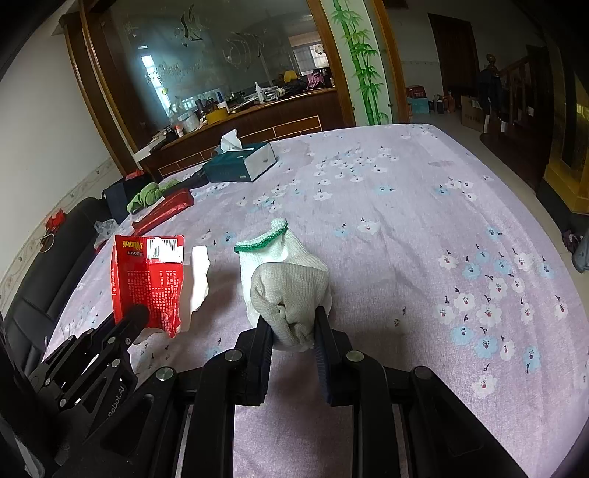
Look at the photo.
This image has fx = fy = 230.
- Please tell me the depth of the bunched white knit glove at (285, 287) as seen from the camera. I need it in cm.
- 11.5 cm
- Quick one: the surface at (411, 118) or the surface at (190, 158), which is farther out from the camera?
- the surface at (411, 118)
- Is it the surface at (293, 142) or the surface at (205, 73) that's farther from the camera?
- the surface at (205, 73)
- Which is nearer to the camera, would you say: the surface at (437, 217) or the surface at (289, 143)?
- the surface at (437, 217)
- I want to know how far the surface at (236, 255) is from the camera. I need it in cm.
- 26.8 cm
